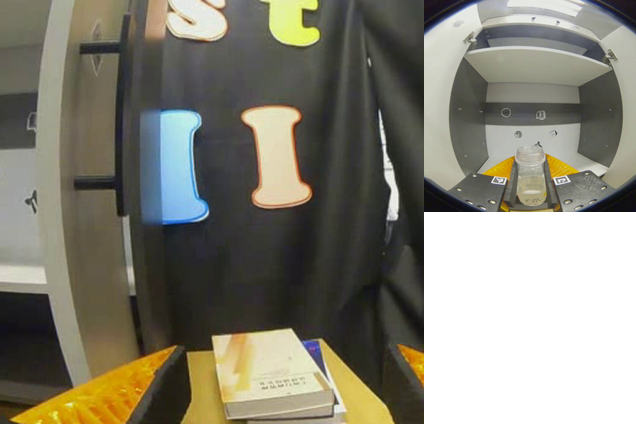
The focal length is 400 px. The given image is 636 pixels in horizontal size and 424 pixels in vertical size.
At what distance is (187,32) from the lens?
36.76 inches

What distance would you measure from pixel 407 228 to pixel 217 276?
52.0 centimetres

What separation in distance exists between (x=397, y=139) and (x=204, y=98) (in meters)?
0.519

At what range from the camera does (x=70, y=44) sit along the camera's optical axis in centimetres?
20.6

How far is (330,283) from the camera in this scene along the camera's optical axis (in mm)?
995

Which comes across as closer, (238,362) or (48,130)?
(48,130)

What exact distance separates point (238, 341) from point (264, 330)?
0.250m

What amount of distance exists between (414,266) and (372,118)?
0.482 metres

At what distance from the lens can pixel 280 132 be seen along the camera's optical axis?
38.81 inches

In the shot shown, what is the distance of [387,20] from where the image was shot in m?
0.891

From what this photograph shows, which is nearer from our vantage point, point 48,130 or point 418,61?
point 48,130

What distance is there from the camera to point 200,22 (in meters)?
0.946

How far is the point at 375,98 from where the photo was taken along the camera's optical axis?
1.009 metres

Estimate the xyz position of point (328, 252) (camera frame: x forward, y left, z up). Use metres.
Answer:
(0.999, -0.305, -0.125)

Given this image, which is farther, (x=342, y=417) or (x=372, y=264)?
(x=372, y=264)

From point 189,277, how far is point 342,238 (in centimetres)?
41.6

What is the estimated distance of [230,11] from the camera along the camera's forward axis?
0.974 metres

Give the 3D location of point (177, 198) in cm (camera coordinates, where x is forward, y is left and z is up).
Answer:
(86.9, 7.7, 3.3)

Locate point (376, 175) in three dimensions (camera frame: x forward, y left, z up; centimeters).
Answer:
(100.0, -44.9, 11.2)

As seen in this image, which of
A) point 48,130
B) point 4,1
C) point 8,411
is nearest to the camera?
point 48,130

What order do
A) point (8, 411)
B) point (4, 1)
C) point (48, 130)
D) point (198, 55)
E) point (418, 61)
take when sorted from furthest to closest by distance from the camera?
point (198, 55) > point (418, 61) > point (8, 411) > point (4, 1) > point (48, 130)

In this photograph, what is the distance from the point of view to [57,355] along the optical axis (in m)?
0.635

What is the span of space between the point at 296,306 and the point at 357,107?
25.49 inches
